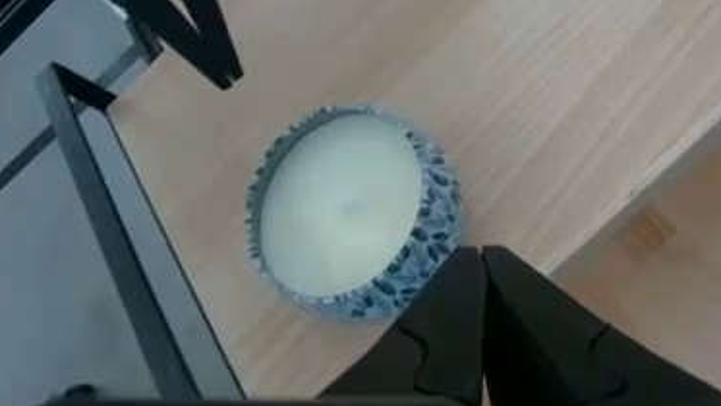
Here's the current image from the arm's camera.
* **range to the surface at (522, 80) (meters):** 0.189
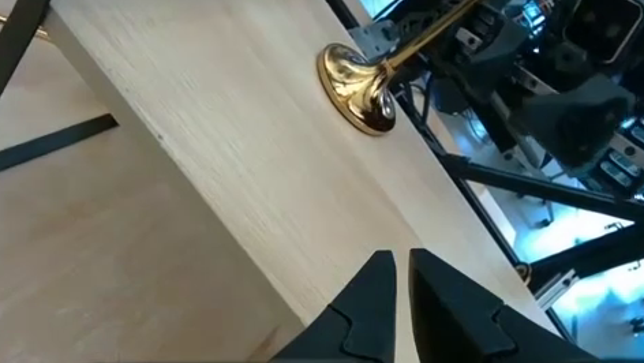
* **range to the surface at (311, 300) (meters):** 0.182
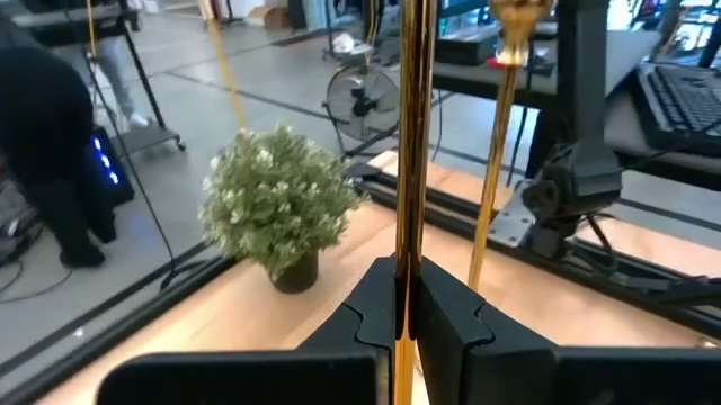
* **range to the surface at (612, 278) (meters):** 0.464
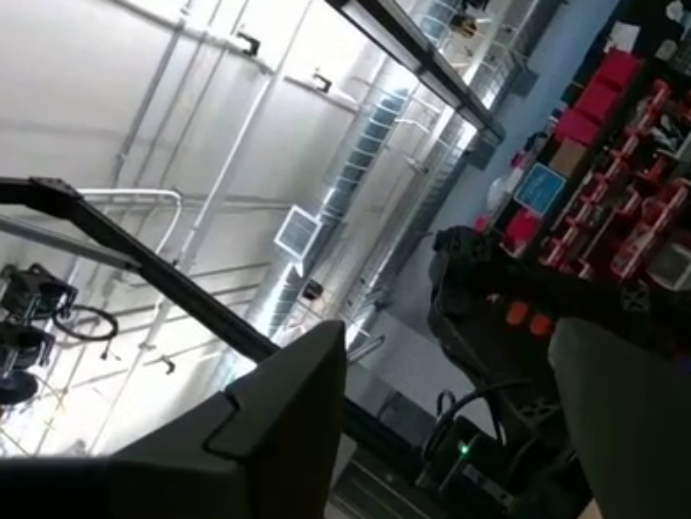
* **range to the surface at (496, 2) (meters):** 4.487
